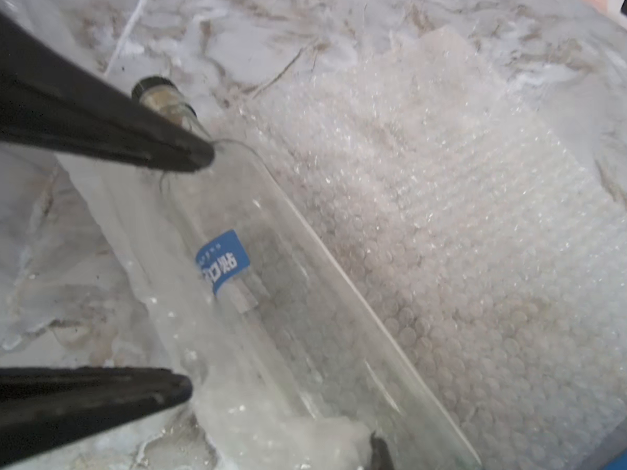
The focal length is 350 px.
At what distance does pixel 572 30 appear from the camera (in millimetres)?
337

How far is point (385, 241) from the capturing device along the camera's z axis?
22.9 centimetres

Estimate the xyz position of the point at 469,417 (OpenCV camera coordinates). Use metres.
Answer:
(0.086, 0.094, 0.176)

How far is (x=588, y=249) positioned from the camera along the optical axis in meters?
0.219

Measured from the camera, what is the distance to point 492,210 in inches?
9.36

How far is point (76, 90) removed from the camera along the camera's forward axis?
75 millimetres

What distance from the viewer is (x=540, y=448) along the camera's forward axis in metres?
0.165

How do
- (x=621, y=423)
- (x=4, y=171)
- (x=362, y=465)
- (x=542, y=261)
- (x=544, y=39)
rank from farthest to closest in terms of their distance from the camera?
(x=544, y=39) → (x=4, y=171) → (x=542, y=261) → (x=621, y=423) → (x=362, y=465)

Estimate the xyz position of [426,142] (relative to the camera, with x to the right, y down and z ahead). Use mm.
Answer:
(90, -68, 269)

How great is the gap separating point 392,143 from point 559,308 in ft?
0.528

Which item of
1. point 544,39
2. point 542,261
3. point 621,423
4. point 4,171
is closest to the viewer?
point 621,423

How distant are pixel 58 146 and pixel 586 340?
0.850 ft

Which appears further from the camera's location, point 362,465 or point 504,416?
point 504,416

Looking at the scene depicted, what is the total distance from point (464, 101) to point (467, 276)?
15.4cm

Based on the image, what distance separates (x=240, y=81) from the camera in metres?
0.304

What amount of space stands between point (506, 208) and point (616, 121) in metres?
0.153

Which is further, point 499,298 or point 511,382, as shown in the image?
point 499,298

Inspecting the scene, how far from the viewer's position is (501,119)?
0.279 metres

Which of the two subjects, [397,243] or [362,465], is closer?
[362,465]

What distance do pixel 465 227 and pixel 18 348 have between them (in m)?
0.268

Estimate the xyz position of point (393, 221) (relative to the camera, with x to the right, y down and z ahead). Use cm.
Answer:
(5.6, -0.9, 23.7)

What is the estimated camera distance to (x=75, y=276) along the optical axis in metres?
0.227

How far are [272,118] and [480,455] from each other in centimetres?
25.2
